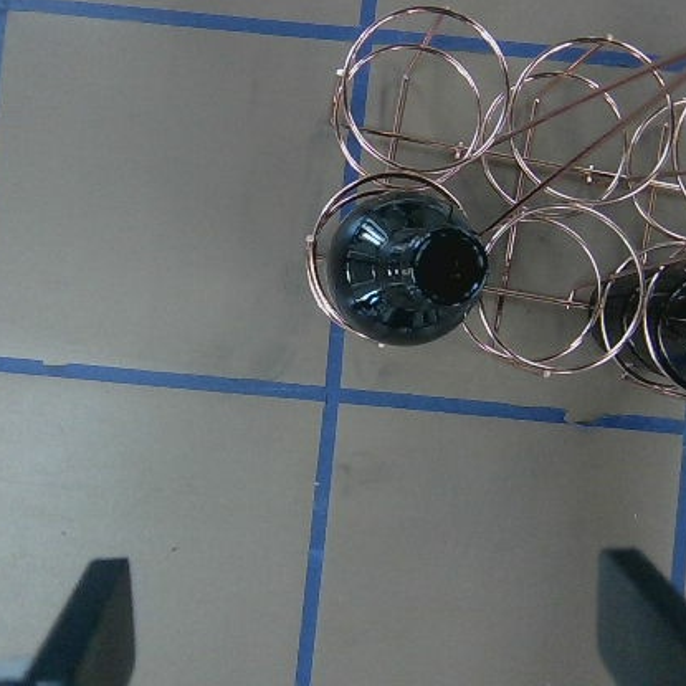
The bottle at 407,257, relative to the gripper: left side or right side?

right

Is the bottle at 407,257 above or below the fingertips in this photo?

above

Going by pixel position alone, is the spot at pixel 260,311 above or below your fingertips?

above

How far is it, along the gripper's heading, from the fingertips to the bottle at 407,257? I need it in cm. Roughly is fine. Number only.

10

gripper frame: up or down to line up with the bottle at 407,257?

up

